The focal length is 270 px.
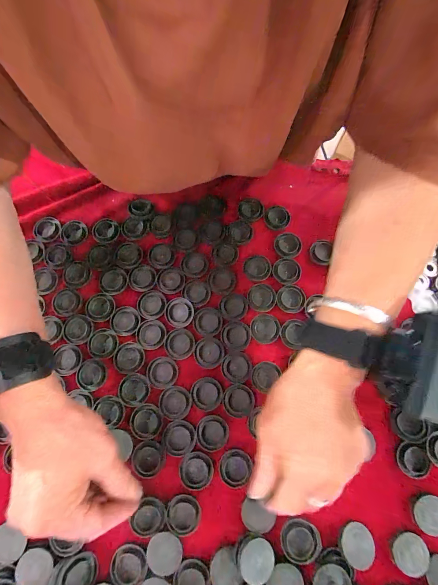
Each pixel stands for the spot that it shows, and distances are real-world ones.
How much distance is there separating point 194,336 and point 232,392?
72 mm

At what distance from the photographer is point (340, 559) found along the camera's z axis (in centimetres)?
24.6

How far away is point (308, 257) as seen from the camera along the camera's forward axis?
1.076ft

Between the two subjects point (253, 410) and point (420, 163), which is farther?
point (253, 410)

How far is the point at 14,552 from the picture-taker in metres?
0.25

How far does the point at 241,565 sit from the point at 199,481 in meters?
0.07

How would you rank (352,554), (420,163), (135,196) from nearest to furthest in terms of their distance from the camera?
(420,163)
(352,554)
(135,196)

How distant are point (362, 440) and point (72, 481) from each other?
0.676ft

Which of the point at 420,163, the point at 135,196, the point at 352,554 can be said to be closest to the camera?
the point at 420,163

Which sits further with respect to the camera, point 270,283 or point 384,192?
point 270,283

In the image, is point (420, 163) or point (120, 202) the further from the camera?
point (120, 202)

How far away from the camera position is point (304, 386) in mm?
197

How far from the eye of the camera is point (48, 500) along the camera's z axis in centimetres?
17.3

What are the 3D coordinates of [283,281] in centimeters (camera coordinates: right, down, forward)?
(7.5, -1.3, 31.9)

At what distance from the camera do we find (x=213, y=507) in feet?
0.85

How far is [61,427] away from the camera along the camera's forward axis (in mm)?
189

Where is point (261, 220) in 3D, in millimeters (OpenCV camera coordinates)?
(53, -89, 338)

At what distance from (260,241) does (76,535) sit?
1.014ft

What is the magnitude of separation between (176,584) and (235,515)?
7.6 cm

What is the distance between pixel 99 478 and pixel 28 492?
0.04m

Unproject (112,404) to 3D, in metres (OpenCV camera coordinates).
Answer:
(-0.111, 0.116, 0.282)

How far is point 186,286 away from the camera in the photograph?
31.8 cm

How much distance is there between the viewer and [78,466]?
185mm
